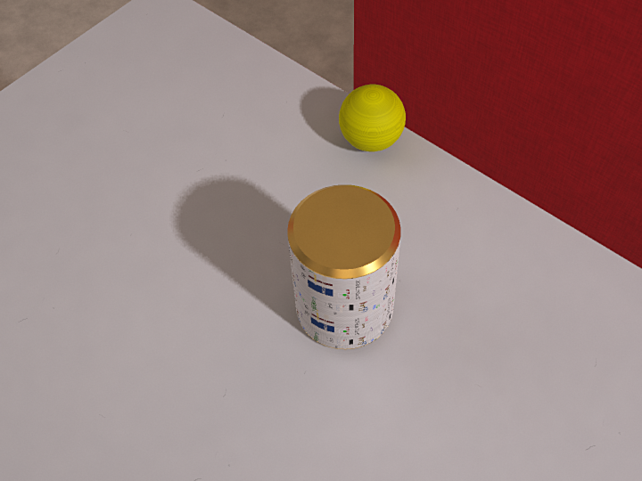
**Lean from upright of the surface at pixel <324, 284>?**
0 deg

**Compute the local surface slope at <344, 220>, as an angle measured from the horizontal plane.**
0 deg

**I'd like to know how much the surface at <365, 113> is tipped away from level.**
37 deg

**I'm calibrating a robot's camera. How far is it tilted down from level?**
56 deg

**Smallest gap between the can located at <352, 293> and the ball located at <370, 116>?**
10 cm

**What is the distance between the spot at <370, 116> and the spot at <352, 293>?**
19 cm

